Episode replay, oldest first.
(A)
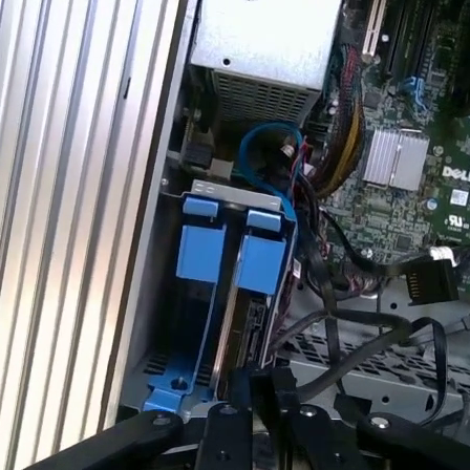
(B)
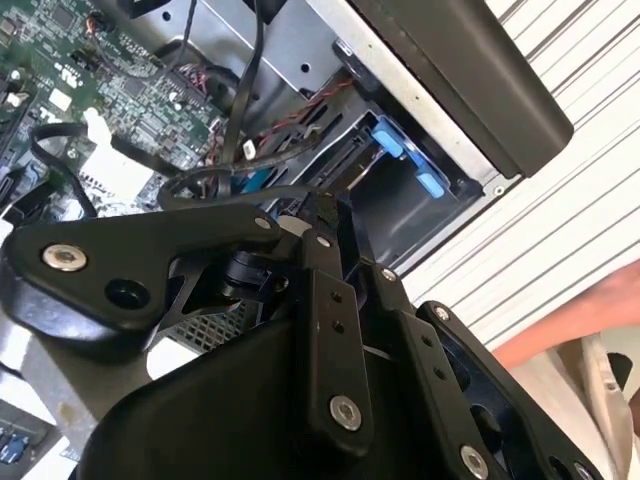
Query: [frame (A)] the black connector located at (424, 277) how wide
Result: Close to 0.016 metres.
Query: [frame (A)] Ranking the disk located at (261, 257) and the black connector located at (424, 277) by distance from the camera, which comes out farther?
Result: The disk, by depth.
